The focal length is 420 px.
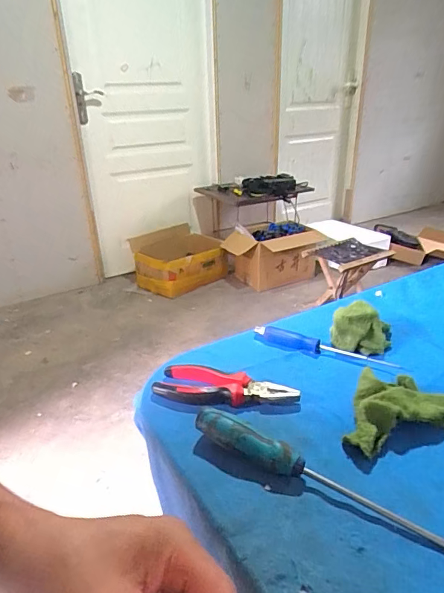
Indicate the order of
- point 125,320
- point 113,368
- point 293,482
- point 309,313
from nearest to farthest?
point 293,482 < point 309,313 < point 113,368 < point 125,320

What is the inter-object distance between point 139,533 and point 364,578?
0.168 metres

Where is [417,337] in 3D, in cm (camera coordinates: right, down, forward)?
(26.9, 5.7, 58.2)

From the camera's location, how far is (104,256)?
235.2 centimetres

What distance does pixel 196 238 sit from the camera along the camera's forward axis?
2401 millimetres

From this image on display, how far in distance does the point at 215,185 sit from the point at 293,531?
7.365 ft

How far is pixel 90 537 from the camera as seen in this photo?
23.6cm

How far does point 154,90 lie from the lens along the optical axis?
2.361m

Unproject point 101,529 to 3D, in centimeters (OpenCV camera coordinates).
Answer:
(-6.9, 13.4, 24.3)

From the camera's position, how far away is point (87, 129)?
207.5cm

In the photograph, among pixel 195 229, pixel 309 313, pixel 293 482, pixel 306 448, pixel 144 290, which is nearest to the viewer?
pixel 293 482

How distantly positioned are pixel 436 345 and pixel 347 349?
0.126 m

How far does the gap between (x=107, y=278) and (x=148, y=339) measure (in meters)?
0.782

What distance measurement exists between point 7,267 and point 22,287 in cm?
11.5

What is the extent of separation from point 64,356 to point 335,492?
5.087 ft

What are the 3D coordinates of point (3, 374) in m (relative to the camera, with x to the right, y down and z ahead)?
(-0.831, 0.295, 1.611)

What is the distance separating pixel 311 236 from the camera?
2.113m

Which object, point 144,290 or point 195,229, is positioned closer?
point 144,290

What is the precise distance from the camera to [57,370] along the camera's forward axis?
1.637 meters

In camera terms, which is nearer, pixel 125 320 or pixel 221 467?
pixel 221 467

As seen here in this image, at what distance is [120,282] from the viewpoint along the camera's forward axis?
2.354 meters

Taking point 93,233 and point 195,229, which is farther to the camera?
point 195,229

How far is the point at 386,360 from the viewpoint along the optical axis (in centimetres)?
53.6
